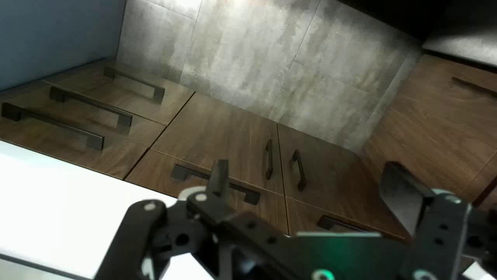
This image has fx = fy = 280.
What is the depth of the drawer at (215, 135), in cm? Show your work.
Physical span ≈ 38.3 cm
Edges: (173, 120), (279, 158)
Apparent span = sqrt((279 - 173)^2 + (158 - 120)^2) = 113 px
Distance from the camera = focal length * physical span / apparent span = 280 * 38.3 / 113 = 94.9 cm
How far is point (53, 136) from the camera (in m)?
0.651
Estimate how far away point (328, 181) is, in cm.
97.4
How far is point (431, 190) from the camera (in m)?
0.128
